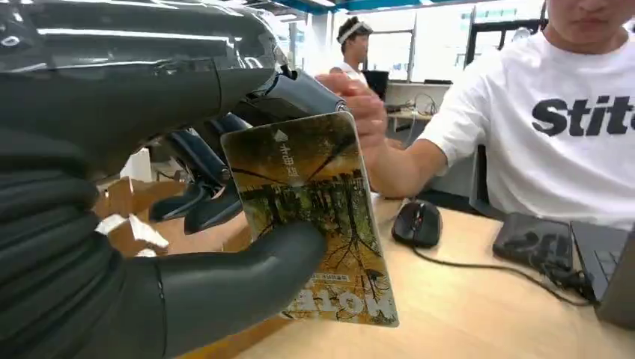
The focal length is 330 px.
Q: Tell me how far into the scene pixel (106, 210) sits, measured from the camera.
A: approximately 346 mm
